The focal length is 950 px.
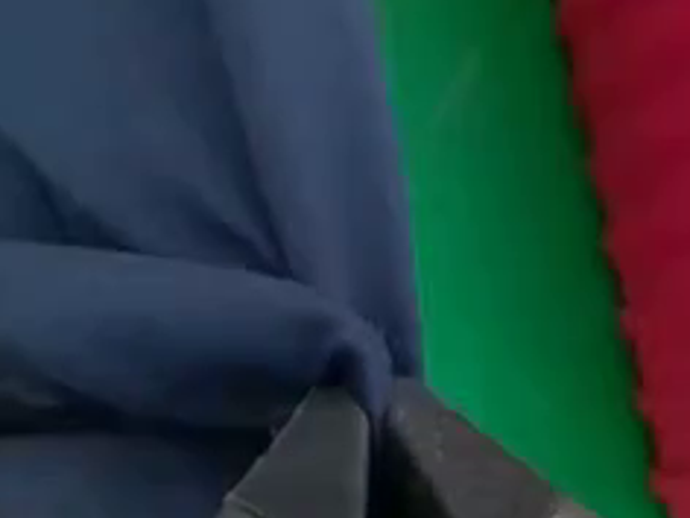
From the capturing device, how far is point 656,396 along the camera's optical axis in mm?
382

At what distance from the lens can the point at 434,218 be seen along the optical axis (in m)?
0.377

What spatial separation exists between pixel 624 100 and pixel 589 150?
0.036m

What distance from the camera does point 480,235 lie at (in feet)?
1.258

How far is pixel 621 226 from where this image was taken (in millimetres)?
392

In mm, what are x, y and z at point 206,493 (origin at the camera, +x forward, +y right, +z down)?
(130, -19, 32)

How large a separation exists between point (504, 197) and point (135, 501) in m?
0.281

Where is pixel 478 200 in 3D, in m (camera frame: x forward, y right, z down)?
(0.387, 0.052, -0.023)

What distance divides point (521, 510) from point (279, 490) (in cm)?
1.9

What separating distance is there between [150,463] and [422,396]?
52mm

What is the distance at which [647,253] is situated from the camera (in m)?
0.378

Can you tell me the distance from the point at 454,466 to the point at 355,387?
23mm

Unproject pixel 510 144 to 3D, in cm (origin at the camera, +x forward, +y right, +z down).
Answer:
(39.8, 6.7, -4.7)

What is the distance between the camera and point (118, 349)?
0.131 meters

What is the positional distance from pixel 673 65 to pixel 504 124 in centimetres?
7.2

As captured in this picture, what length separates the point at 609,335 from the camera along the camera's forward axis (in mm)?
398

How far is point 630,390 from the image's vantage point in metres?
0.396

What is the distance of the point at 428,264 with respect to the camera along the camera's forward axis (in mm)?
371
